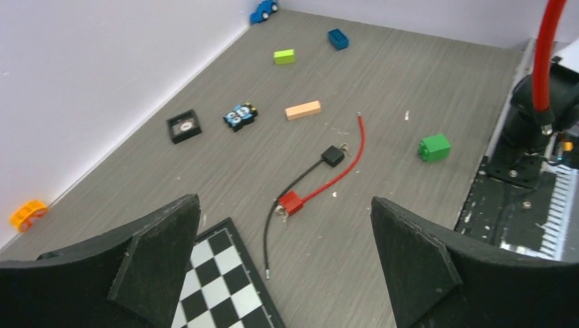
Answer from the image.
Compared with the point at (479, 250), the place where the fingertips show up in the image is higher.
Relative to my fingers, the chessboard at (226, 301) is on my left.
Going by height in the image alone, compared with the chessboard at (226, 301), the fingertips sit higher.
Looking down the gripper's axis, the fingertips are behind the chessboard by 1.7 inches.
